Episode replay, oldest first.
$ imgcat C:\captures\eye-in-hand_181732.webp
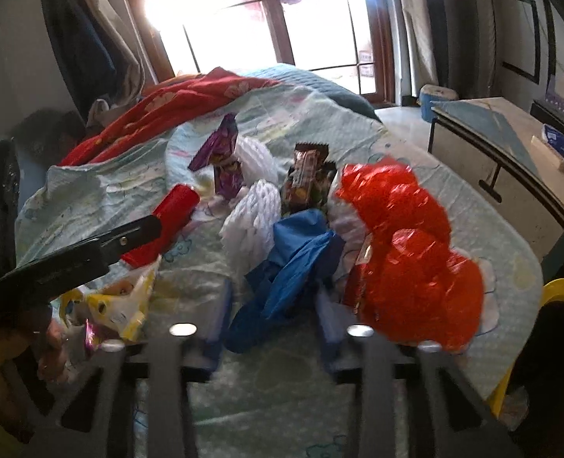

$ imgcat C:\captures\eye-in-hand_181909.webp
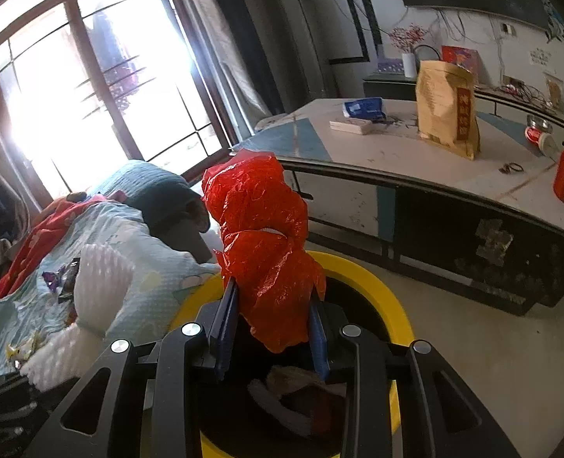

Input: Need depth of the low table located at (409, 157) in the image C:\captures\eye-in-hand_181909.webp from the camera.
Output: Estimated at 21.9 inches.
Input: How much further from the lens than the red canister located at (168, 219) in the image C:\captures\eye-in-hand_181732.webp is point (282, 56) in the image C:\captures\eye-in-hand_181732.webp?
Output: I'd say 43.5 inches.
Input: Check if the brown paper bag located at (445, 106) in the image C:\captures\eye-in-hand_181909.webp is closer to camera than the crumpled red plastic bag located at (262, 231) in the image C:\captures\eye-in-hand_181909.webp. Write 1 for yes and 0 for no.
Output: 0
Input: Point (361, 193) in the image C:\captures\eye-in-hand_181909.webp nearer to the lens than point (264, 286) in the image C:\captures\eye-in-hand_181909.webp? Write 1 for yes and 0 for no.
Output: 0
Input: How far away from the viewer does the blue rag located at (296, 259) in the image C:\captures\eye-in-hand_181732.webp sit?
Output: It's about 4.4 inches away.
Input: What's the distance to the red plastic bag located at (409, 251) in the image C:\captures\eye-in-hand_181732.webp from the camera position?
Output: The red plastic bag located at (409, 251) in the image C:\captures\eye-in-hand_181732.webp sits about 3.8 inches away.
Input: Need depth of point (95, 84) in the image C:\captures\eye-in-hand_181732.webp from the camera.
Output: It's 29.6 inches away.
